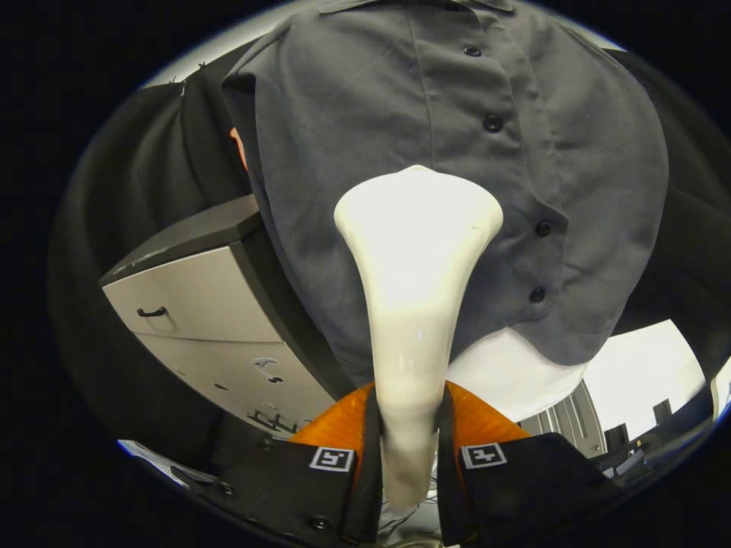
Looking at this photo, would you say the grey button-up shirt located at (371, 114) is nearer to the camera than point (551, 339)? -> yes
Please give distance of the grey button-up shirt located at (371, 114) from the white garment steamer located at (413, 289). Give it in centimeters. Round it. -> 16
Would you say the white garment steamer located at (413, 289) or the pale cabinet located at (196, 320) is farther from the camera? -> pale cabinet
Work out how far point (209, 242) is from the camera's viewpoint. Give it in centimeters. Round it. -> 22
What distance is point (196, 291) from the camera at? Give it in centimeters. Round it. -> 26
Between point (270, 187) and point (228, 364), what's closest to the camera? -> point (270, 187)
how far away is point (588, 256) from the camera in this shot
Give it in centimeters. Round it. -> 18
